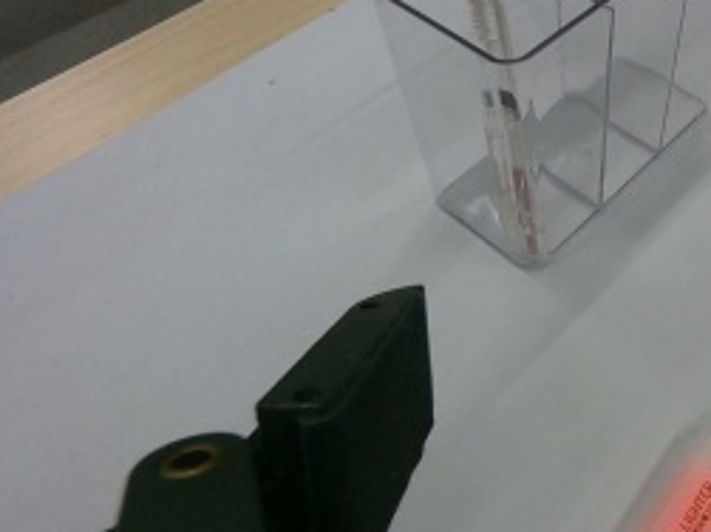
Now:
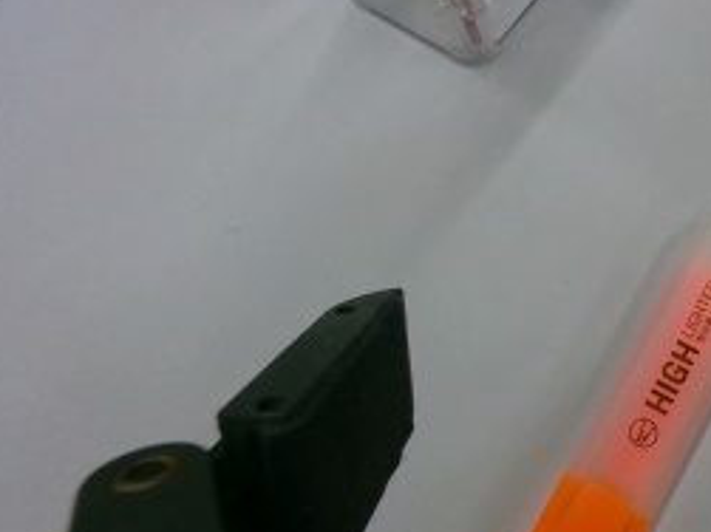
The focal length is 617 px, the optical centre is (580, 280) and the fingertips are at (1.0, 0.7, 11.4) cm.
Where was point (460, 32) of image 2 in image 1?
[521, 241]
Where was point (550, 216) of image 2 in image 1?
[577, 404]
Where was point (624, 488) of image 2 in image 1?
out of view
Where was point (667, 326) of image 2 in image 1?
[668, 515]
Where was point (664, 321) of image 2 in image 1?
[666, 511]
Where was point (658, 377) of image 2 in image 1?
out of view
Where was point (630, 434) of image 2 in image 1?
out of view
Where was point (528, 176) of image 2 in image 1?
[562, 367]
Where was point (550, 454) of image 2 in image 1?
out of view
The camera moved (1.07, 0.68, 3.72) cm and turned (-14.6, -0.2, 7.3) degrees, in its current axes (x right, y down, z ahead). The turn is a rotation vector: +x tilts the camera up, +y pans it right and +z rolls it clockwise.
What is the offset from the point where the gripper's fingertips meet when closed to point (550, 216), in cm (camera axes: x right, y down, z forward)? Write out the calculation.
In image 1: (577, 404)
Lens distortion: small
With the camera's turn undone = (577, 404) rotated by (14.6, 0.2, -7.3) degrees = (585, 245)
Parallax in x = 585 − 550 = 35 px
Pixels from centre = 585 − 580 = 5 px
Depth = (focal length × move right − pixels from centre × move ahead) ÷ parallax = (617 × 1.07 − 5 × 3.72) ÷ 35 = (660.19 − 18.6) ÷ 35 = 641.59 ÷ 35 = 18.3 cm
Right of the camera = (x − centre x) × depth ÷ focal length = (550 − 580) × 18.3 ÷ 617 = -0.9 cm
Down from the camera = (y − centre y) × depth ÷ focal length = (216 − 280) × 18.3 ÷ 617 = -1.9 cm
From the fingertips = (right, down, depth) − fingertips = (-0.9, -1.9, 18.3) − (1.0, 0.7, 11.4) = (-1.9, -2.6, 6.9) cm
Between the fingers? no
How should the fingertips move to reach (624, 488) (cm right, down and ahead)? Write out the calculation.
In image 1: out of view, so can't triangulate
Estimated depth ≈ 14.8 cm
Right of the camera = (x − centre x) × depth ÷ focal length = (624 − 580) × 14.8 ÷ 617 = 1.1 cm
Down from the camera = (y − centre y) × depth ÷ focal length = (488 − 280) × 14.8 ÷ 617 = 5.0 cm
From the fingertips = (right, down, depth) − fingertips = (1.1, 5.0, 14.8) − (1.0, 0.7, 11.4) = (0.1, 4.3, 3.4) cm
Between the fingers? no
